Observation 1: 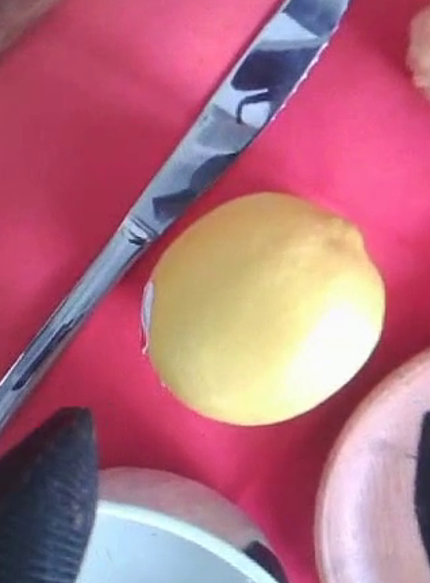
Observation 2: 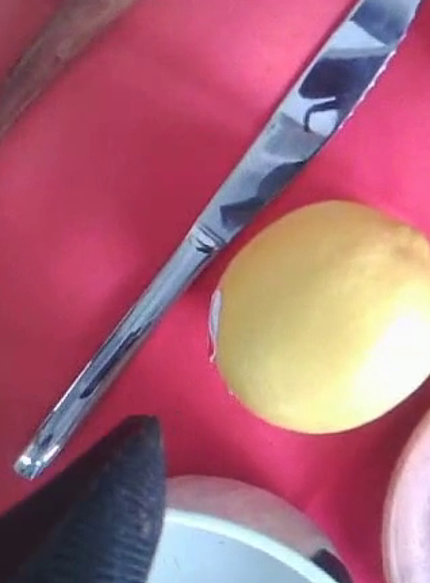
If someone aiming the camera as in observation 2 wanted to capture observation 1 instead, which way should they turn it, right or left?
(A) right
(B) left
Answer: (A) right
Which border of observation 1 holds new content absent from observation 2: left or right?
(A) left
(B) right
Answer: (B) right
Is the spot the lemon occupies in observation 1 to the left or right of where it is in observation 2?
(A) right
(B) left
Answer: (B) left
